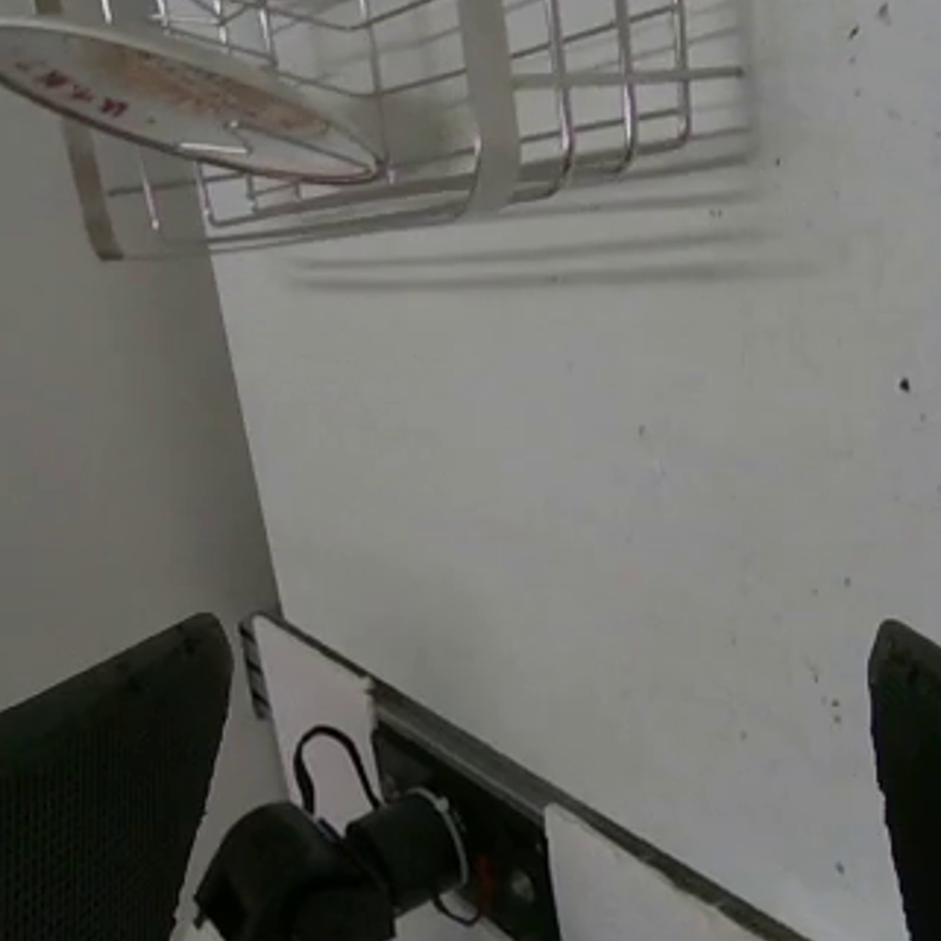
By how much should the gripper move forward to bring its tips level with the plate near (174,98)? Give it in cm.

34.2 cm

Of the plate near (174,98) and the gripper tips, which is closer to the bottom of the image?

the gripper tips

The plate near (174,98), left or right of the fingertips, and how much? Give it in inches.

6.6 in left

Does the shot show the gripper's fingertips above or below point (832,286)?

below

